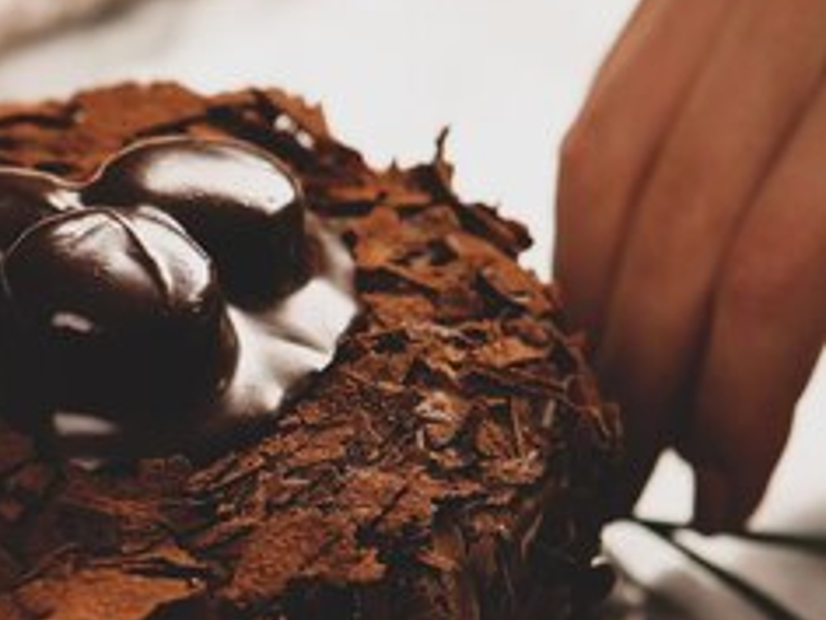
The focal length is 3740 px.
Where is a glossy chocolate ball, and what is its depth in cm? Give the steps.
Position in the image: (117, 313)
Edges: (15, 246), (225, 380)
Size in pixels = √((225 − 15)² + (380 − 246)²) = 249 px
True size ≈ 3.6 cm
Distance = focal length × true size ÷ size in pixels = 3740 × 3.6 ÷ 249 = 54.1 cm
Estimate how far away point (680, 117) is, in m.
0.645
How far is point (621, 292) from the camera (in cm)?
65.6
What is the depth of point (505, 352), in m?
0.582
